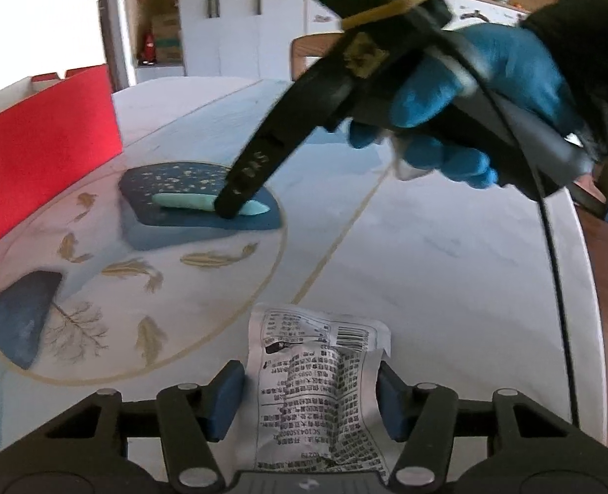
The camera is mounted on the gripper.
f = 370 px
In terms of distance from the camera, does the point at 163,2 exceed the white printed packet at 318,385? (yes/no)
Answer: yes
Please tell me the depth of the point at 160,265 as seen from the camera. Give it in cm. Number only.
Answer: 22.7
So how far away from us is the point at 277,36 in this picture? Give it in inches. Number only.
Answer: 78.7
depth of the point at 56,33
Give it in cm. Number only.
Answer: 88.7
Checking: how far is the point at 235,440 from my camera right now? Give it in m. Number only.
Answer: 0.132
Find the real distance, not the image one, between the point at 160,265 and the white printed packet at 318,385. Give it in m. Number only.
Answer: 0.140
